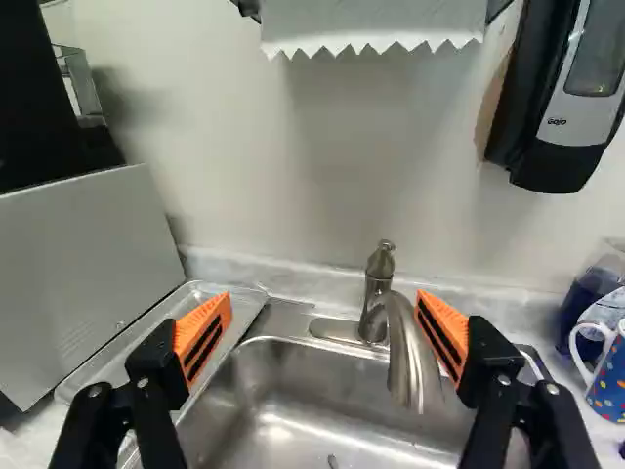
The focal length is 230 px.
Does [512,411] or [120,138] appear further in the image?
[120,138]

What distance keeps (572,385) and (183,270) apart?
0.826 metres

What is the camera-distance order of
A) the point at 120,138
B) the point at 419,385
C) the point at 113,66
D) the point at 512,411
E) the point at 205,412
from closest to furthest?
1. the point at 512,411
2. the point at 419,385
3. the point at 205,412
4. the point at 113,66
5. the point at 120,138

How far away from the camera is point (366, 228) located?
0.489 meters

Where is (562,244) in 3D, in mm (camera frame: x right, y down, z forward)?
(433, 0, 412)

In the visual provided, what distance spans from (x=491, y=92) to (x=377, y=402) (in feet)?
1.868

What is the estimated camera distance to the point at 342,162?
17.32 inches

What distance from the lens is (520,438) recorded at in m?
0.363

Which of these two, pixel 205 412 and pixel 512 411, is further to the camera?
pixel 205 412

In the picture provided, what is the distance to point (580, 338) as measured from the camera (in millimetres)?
370

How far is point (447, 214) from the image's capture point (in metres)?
0.436

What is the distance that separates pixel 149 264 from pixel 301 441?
1.622 feet

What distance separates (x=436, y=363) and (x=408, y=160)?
326mm

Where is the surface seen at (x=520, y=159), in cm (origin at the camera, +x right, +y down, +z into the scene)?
(26.3, -11.2, 30.5)

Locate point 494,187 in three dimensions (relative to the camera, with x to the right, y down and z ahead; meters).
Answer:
(0.296, -0.098, 0.396)

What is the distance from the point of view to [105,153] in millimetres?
421

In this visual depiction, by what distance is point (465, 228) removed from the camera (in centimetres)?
44.0

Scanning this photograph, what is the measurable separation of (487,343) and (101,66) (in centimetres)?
76.5

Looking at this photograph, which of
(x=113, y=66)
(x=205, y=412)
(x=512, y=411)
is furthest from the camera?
(x=113, y=66)

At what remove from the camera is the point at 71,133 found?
14.32 inches

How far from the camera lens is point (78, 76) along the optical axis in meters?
0.373

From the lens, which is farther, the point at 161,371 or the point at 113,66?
the point at 113,66

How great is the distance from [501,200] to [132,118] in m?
0.761
